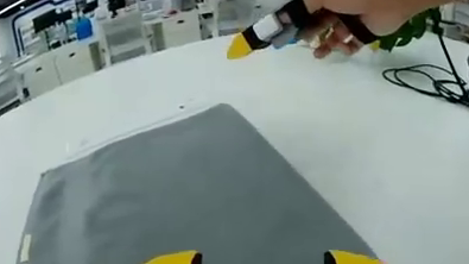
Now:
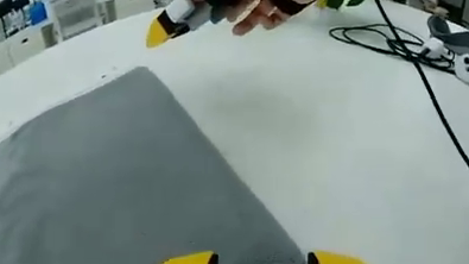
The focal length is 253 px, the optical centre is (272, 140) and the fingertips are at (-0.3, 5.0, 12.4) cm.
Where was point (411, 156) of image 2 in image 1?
[456, 190]
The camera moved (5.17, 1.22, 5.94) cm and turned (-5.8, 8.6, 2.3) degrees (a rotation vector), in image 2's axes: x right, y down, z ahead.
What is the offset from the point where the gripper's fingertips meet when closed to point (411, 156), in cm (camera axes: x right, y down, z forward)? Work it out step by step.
In image 1: (456, 190)
Lens distortion: too large to triangulate
Depth by eye ≈ 22.6 cm
Right of the camera ≈ 13.9 cm
Down from the camera ≈ 1.6 cm
From the fingertips = (right, down, depth) − fingertips = (13.9, 1.6, 22.6) − (-0.3, 5.0, 12.4) = (14.2, -3.4, 10.2) cm
If I closed now, would that point be between the fingertips? no
